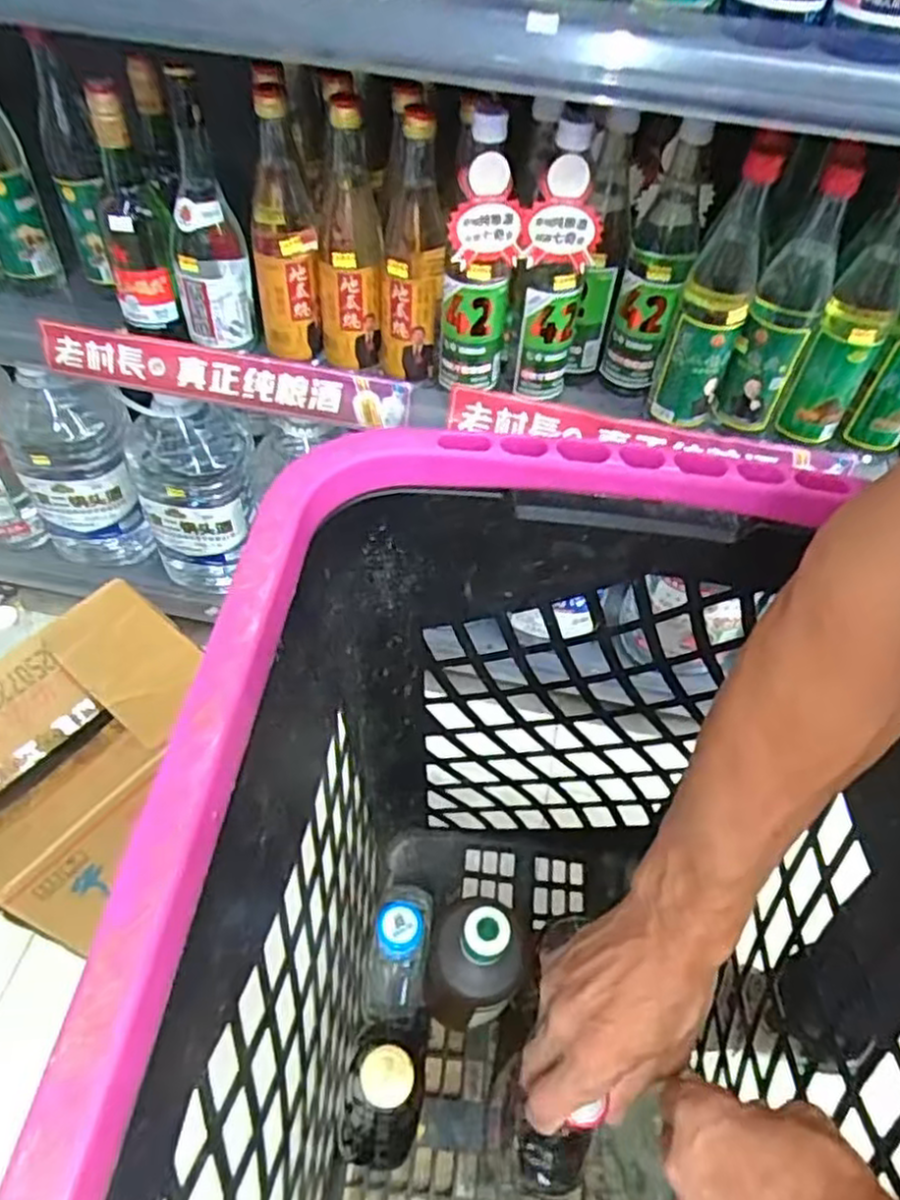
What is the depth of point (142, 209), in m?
0.678
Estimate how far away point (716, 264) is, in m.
0.634
